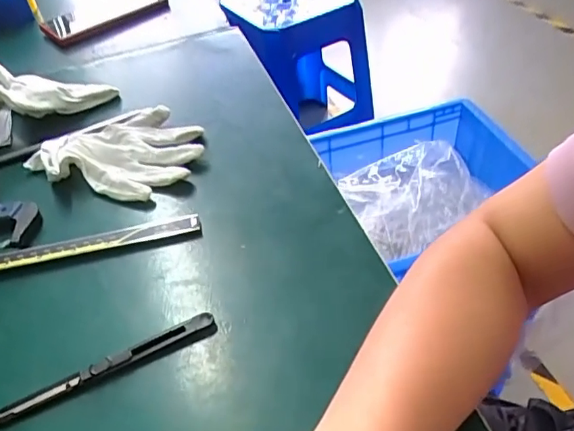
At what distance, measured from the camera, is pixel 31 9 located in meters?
0.656

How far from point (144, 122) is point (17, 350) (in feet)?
0.737

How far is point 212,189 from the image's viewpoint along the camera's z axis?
44.1 centimetres

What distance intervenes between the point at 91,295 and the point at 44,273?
4.8 cm

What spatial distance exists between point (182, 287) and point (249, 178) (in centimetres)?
11.7

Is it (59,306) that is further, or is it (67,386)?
(59,306)

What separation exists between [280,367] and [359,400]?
0.086m

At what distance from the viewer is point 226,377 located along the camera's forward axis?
1.025 ft

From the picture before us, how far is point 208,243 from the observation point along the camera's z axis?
393 millimetres

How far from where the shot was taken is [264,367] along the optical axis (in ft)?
1.033

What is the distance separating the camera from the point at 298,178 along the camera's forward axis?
434mm

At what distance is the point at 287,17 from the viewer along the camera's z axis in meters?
1.069

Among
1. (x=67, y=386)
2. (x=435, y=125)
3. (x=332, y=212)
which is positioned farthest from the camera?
(x=435, y=125)

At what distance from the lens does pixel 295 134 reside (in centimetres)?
45.6

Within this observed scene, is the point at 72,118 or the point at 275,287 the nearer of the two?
the point at 275,287

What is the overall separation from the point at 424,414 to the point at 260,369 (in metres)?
0.110

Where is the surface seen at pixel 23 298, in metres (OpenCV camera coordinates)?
(-0.189, 0.060, 0.373)

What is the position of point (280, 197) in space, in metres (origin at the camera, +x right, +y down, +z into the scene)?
(-0.005, -0.014, 0.425)

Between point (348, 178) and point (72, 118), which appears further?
point (348, 178)

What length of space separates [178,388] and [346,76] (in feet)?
3.851

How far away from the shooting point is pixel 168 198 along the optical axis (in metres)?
0.431

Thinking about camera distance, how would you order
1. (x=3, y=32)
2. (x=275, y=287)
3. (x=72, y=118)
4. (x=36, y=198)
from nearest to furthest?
(x=275, y=287) → (x=36, y=198) → (x=72, y=118) → (x=3, y=32)

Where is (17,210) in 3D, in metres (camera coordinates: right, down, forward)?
(-0.217, -0.004, 0.419)
